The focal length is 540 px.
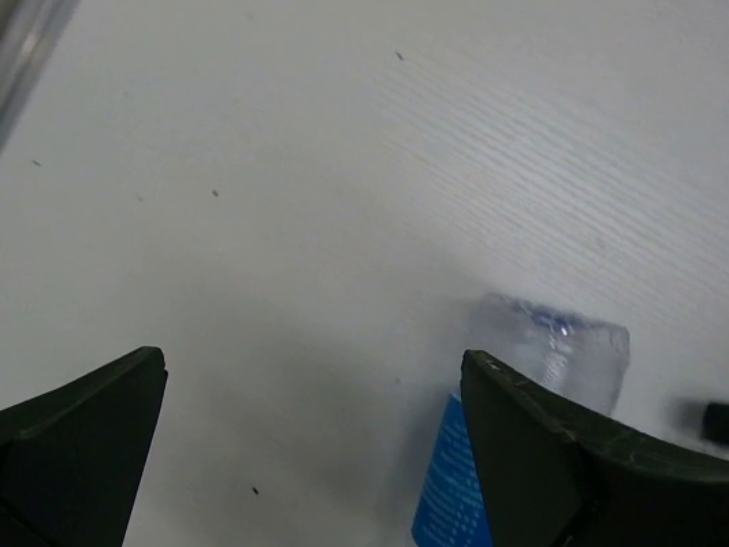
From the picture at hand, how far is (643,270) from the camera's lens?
9.99 inches

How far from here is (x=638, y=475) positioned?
6.4cm

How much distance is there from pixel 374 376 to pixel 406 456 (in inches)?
1.67

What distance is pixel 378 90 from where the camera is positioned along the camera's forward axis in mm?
272

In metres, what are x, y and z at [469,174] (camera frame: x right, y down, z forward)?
(0.050, -0.047, 0.265)

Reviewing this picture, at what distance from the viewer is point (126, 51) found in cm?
29.0

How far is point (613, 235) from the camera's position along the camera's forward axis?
0.256 meters

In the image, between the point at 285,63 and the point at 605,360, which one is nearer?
the point at 605,360

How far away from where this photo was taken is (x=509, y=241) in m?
0.261

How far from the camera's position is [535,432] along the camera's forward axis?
0.094 meters

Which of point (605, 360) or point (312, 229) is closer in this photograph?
point (605, 360)

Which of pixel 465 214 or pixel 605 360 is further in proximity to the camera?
pixel 465 214

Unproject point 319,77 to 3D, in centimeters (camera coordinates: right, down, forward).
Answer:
(-2.3, -9.9, 27.6)

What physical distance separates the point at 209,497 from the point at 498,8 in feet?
0.938

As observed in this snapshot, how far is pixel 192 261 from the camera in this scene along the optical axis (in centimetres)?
28.0

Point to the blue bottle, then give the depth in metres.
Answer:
(454,508), 0.204 metres

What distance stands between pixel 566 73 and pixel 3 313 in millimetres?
326

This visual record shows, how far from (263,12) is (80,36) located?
107 mm
